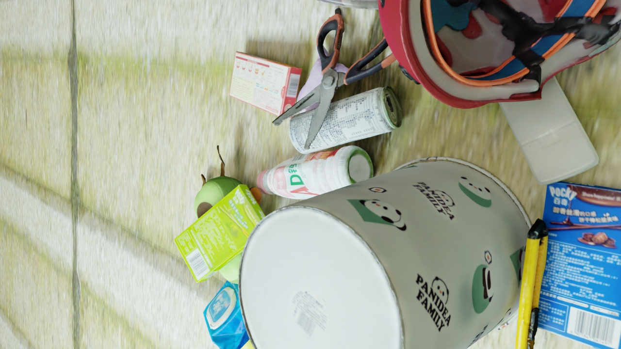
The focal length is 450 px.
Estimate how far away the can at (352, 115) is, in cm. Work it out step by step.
Endpoints: (290, 139), (400, 105)
Actual size ~ 15.4 cm
Size in the image = sqrt((400 - 290)**2 + (139 - 105)**2) = 115 px
Distance from the camera = focal length * actual size / size in the image = 450 * 15.4 / 115 = 60.3 cm
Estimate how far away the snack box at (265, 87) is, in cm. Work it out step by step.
Endpoints: (231, 76), (297, 94)
Actual size ~ 10.9 cm
Size in the image = sqrt((297 - 231)**2 + (94 - 76)**2) = 68 px
Distance from the camera = focal length * actual size / size in the image = 450 * 10.9 / 68 = 72.1 cm
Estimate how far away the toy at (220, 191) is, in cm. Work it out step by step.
Endpoints: (217, 146), (237, 282)
Actual size ~ 24.1 cm
Size in the image = sqrt((237 - 217)**2 + (282 - 146)**2) = 137 px
Distance from the camera = focal length * actual size / size in the image = 450 * 24.1 / 137 = 79.2 cm
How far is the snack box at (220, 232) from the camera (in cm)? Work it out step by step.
Endpoints: (185, 263), (258, 202)
Actual size ~ 15.0 cm
Size in the image = sqrt((258 - 185)**2 + (263 - 202)**2) = 95 px
Distance from the camera = focal length * actual size / size in the image = 450 * 15.0 / 95 = 71.1 cm
